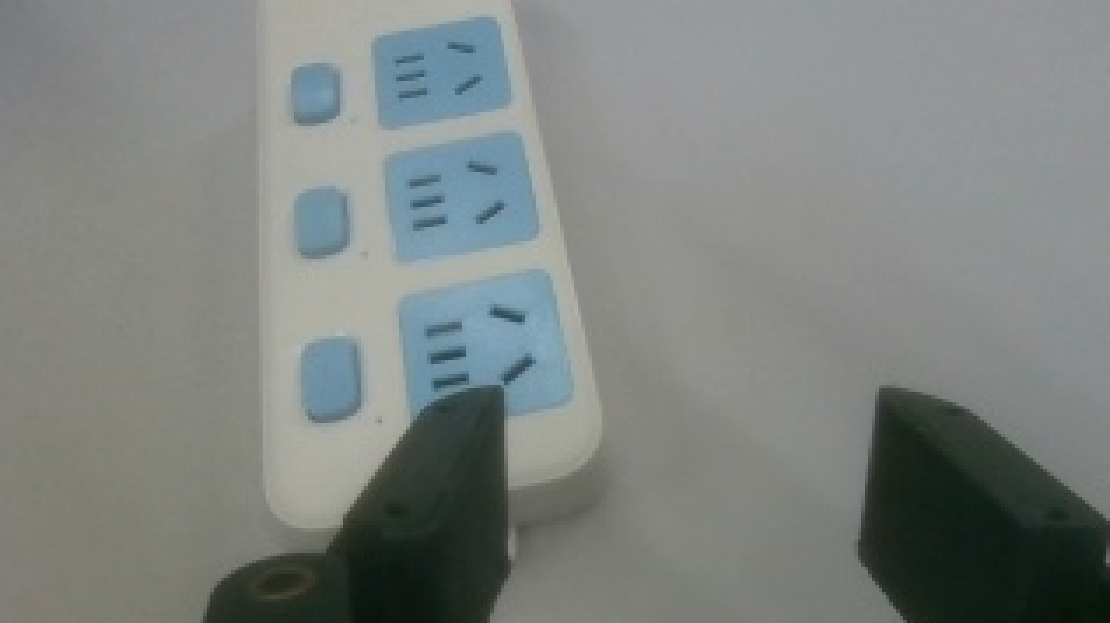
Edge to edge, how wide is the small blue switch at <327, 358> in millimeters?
12 mm.
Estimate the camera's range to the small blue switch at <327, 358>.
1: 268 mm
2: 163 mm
2
